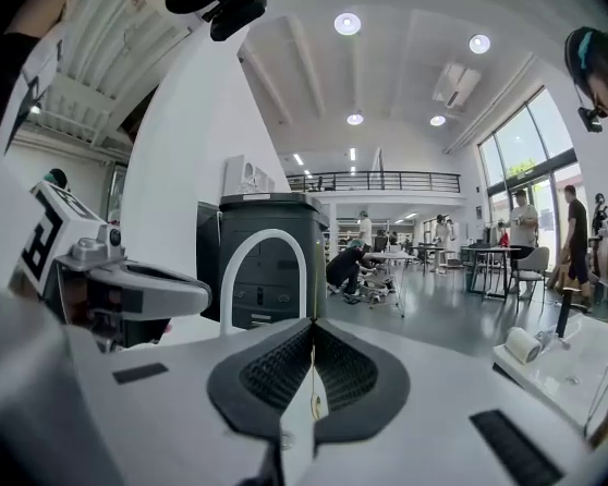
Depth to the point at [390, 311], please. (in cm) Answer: The depth is 176.2 centimetres.
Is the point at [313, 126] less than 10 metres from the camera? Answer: Yes.
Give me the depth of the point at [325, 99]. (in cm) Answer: That's 438.6 centimetres.
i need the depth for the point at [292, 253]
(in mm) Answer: It's roughly 739 millimetres from the lens.
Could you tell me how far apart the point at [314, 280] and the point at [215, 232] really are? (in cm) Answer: approx 75.8 centimetres
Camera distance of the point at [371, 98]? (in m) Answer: The depth is 3.827 metres.
